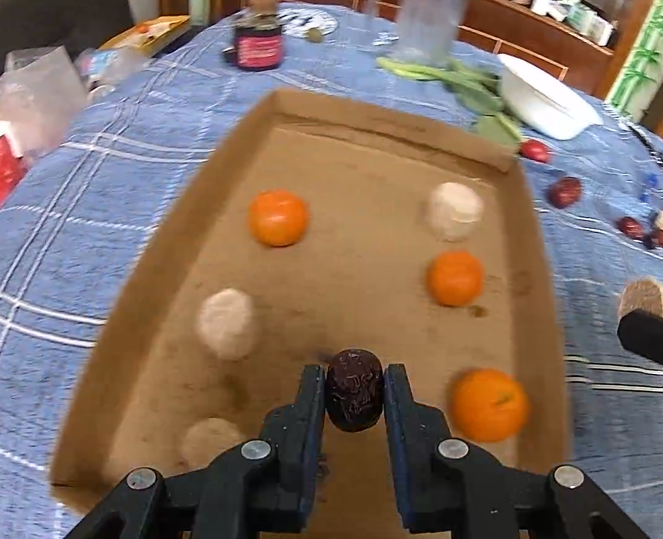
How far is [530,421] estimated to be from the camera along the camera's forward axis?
0.162 metres

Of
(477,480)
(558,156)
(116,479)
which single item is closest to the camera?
(477,480)

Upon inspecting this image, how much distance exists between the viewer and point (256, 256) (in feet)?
0.710

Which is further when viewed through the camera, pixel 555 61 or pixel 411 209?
pixel 555 61

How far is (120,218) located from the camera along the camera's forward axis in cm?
22.4

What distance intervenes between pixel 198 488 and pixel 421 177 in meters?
0.268

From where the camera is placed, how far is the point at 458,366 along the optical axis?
0.619ft

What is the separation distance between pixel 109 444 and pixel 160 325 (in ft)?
0.221

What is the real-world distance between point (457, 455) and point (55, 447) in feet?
0.460

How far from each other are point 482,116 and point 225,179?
29.9cm

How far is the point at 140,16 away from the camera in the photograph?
40.31 inches

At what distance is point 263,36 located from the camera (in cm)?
34.4

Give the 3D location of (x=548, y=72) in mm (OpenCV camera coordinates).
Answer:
(578, -539, 803)

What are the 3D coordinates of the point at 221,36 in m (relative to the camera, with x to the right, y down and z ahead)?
(-0.147, -0.303, 0.413)

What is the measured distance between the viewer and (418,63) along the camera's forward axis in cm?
41.5

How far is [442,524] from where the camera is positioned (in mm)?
60

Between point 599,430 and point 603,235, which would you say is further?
point 603,235

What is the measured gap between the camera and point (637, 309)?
12.1 centimetres

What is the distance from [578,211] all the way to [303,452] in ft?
1.127

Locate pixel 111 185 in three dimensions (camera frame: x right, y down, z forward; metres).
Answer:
(-0.161, -0.061, 0.239)

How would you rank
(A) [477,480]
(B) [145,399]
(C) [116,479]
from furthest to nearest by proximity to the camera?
1. (B) [145,399]
2. (C) [116,479]
3. (A) [477,480]

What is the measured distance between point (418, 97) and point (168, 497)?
16.04 inches

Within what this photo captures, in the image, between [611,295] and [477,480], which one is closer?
[477,480]
